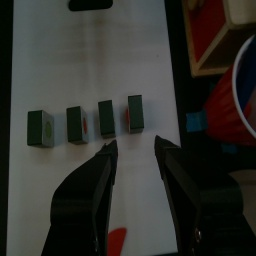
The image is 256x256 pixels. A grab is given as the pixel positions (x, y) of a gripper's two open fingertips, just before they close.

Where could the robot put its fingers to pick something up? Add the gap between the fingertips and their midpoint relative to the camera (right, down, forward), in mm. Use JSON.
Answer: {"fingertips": [[121, 119], [148, 116]], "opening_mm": 42, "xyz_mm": [9, -12, 246]}

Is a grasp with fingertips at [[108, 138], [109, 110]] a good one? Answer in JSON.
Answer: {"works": false, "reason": "finger_hits_object"}

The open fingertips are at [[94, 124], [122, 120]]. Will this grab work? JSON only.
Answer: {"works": true}

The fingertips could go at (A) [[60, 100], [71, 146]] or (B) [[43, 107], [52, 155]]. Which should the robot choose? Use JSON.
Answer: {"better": "B", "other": "misses"}

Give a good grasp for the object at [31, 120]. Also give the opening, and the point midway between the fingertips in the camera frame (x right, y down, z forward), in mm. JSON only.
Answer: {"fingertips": [[39, 98], [54, 166]], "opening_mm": 86, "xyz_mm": [-127, 3, 240]}

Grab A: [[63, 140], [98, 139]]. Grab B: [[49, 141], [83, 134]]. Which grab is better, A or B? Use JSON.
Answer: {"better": "A", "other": "finger_hits_object"}

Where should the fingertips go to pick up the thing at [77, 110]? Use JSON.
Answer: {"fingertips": [[65, 131], [94, 126]]}

